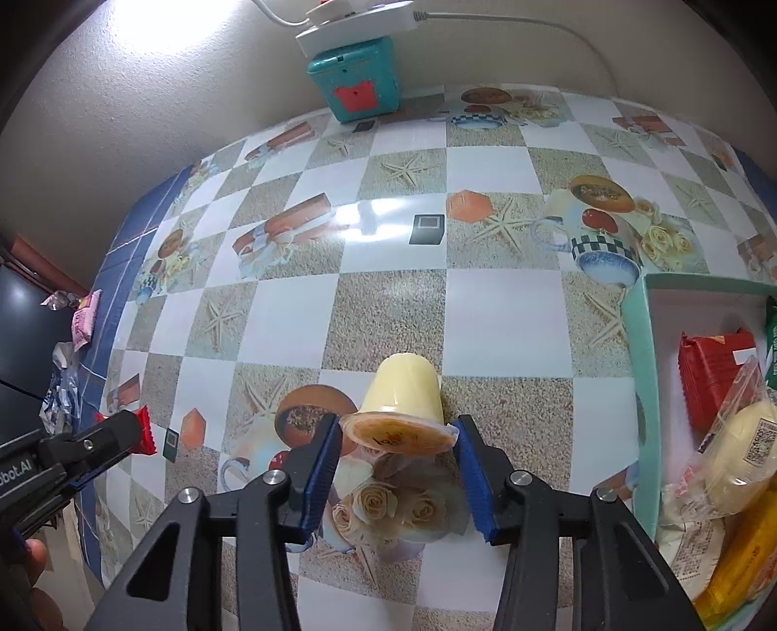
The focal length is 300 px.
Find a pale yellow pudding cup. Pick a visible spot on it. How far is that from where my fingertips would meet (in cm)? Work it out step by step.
Where the fingertips would meet: at (396, 424), depth ≈ 12.9 cm
Pale yellow pudding cup: at (402, 393), depth ≈ 11.5 cm
Forward = object depth - fingertip depth = 11.5 - 12.9 = -1.4 cm
Right of the fingertips ≈ 0.2 cm
Down from the fingertips ≈ -1.6 cm
Total distance = √(forward² + right² + down²) = √((-1.4)² + 0.2² + (-1.6)²) = 2.1 cm
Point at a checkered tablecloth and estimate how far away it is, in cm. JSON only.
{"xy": [388, 310], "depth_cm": 16.4}
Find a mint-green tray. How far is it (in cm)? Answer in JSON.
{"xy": [640, 368], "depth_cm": 10.6}
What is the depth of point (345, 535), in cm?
12.8
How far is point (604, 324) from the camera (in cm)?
13.1
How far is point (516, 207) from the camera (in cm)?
16.8
